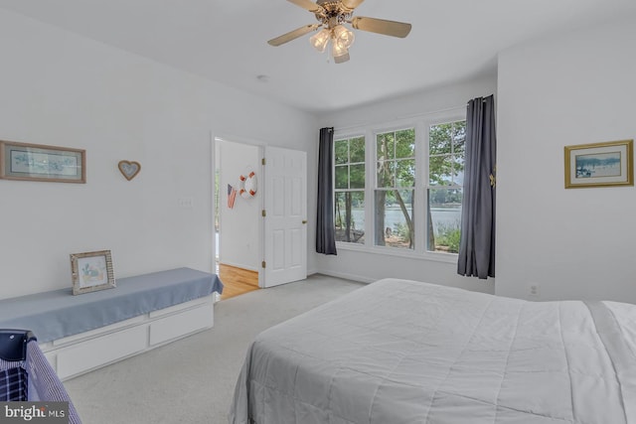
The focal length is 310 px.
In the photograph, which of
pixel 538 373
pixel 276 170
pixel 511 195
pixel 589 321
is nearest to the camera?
pixel 538 373

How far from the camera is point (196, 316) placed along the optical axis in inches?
116

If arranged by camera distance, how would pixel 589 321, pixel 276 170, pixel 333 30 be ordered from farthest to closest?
pixel 276 170
pixel 333 30
pixel 589 321

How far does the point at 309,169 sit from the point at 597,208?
368cm

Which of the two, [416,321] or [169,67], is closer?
[416,321]

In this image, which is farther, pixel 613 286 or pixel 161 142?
pixel 161 142

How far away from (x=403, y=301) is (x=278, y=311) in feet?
6.53

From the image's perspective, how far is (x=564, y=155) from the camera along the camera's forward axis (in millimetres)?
2762

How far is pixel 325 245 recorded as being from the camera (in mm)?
5078

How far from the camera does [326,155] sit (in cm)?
508

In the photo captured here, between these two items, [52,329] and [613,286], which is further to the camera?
[613,286]

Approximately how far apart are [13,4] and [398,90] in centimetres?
378

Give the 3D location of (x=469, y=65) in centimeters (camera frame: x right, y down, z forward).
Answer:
(162, -157, 330)

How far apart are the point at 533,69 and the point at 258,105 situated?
319 centimetres

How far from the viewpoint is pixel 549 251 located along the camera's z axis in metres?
2.86

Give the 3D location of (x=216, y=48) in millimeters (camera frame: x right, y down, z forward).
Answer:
(-976, -1570, 2959)

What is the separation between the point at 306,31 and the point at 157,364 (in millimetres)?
2653

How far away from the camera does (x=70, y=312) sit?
217 centimetres

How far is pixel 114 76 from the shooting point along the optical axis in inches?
117

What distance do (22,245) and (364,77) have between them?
3.63 meters

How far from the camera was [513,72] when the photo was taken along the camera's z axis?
118 inches

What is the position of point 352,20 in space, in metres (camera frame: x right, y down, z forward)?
(0.21, -1.20, 1.94)

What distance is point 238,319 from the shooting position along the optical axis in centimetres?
331
